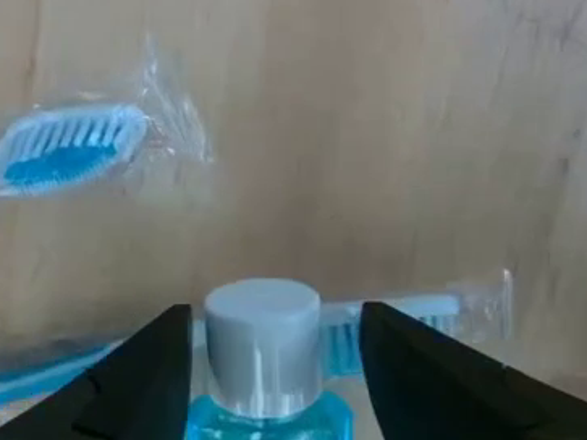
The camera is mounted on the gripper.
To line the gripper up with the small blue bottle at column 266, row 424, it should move 1 cm left and 1 cm down.
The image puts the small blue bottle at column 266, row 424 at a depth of 10 cm.
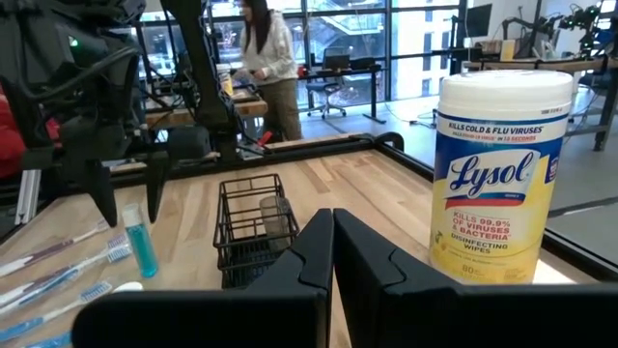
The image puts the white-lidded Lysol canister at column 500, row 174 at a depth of 27 cm.
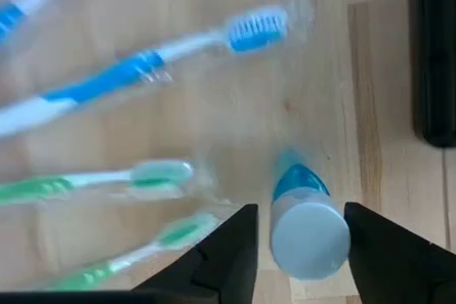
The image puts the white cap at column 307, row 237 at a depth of 9 cm.
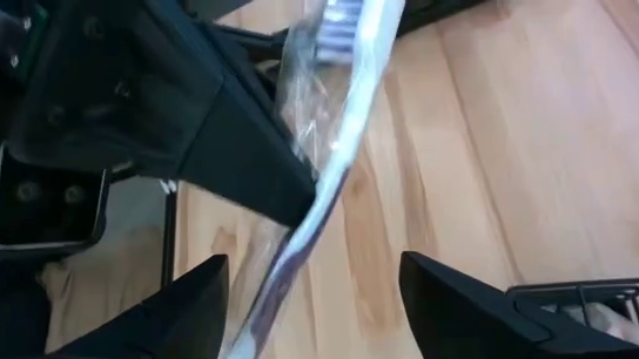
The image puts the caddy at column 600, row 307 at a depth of 27 cm.
